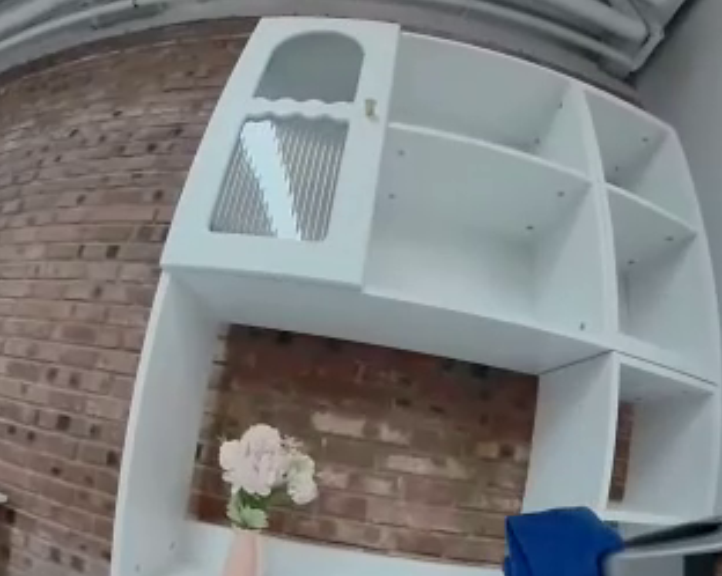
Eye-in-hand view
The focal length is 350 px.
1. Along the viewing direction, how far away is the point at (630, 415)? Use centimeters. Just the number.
69.8
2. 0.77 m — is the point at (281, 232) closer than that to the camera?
Yep.
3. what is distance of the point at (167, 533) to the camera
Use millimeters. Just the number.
462
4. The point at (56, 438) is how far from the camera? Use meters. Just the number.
0.636
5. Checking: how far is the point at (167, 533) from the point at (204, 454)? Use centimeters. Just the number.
20.7
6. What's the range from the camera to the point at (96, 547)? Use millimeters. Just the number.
537
